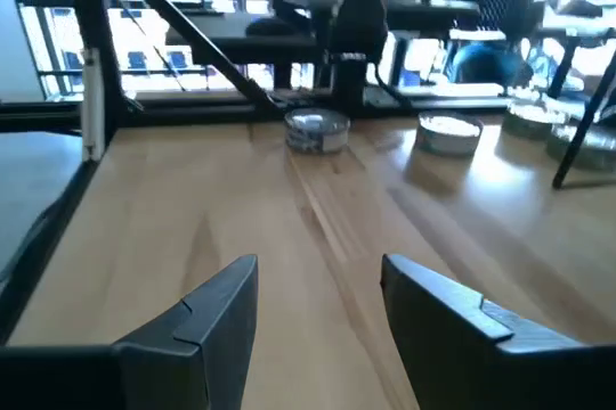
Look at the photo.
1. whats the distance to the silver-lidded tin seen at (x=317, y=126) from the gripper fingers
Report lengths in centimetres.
My estimate: 39.0 centimetres.
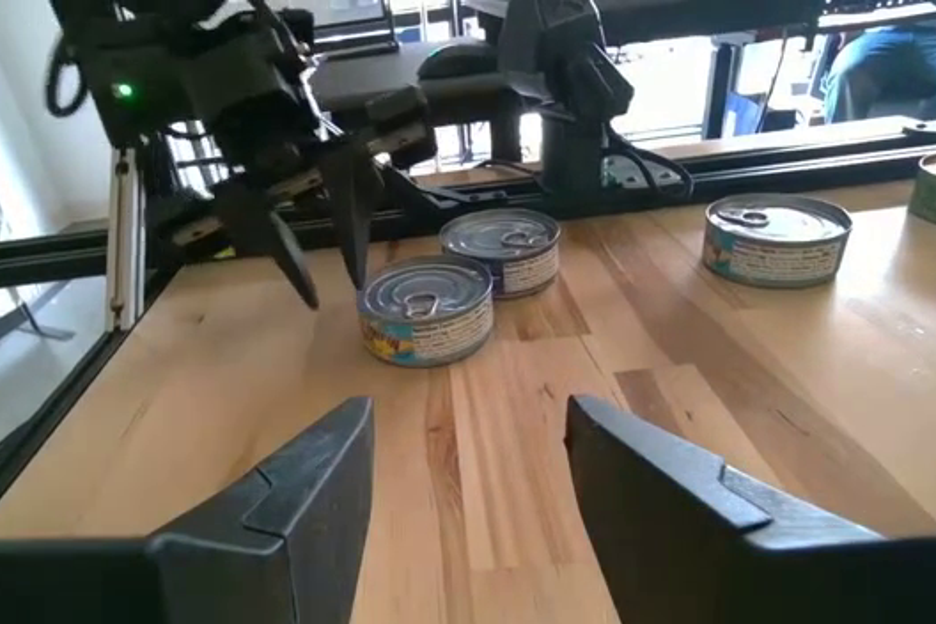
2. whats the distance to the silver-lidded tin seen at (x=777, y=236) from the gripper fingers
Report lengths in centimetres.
My estimate: 33.5 centimetres.
